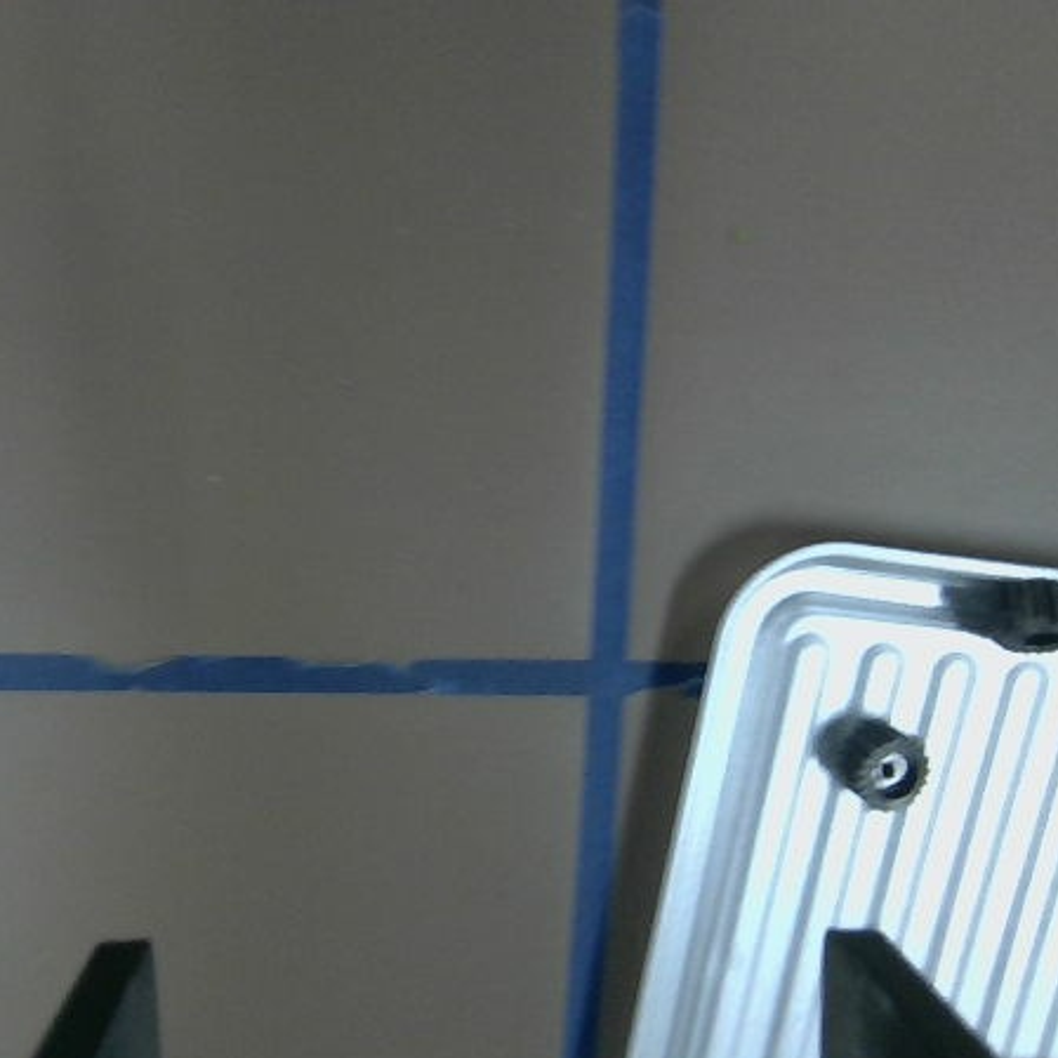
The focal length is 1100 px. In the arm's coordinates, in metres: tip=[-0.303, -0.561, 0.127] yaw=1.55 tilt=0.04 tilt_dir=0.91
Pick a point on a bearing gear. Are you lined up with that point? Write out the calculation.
Bearing gear: pixel (873, 759)
Going straight down, the gripper lands at: (430, 717)
Offset right in the image ≈ 0.113 m
Offset up in the image ≈ -0.011 m
Image right, in the arm's axes = (cos(yaw), sin(yaw)) = (cos(1.55), sin(1.55)) = (0.021, 1.000)
Image up, in the arm's axes = (-sin(yaw), cos(yaw)) = (-1.000, 0.021)
Move = offset right * image right + offset up * image up = 0.113 * (0.021, 1.000) + (-0.011) * (-1.000, 0.021) = (0.013, 0.113) m
Target = tip + move = (-0.303, -0.561) + (0.013, 0.113) = (-0.290, -0.448) m
Length of the move = sqrt(0.013^2 + 0.113^2) = 0.114 m
Lined up (within 0.02 m)? 0.114 >= 0.02, so no
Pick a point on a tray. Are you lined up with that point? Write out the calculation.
Tray: pixel (750, 946)
Going straight down, the gripper lands at: (430, 717)
Offset right in the image ≈ 0.086 m
Offset up in the image ≈ -0.067 m
Image right, in the arm's axes = (cos(yaw), sin(yaw)) = (cos(1.55), sin(1.55)) = (0.021, 1.000)
Image up, in the arm's axes = (-sin(yaw), cos(yaw)) = (-1.000, 0.021)
Move = offset right * image right + offset up * image up = 0.086 * (0.021, 1.000) + (-0.067) * (-1.000, 0.021) = (0.069, 0.085) m
Target = tip + move = (-0.303, -0.561) + (0.069, 0.085) = (-0.234, -0.476) m
Length of the move = sqrt(0.069^2 + 0.085^2) = 0.109 m
Lined up (within 0.02 m)? 0.109 >= 0.02, so no
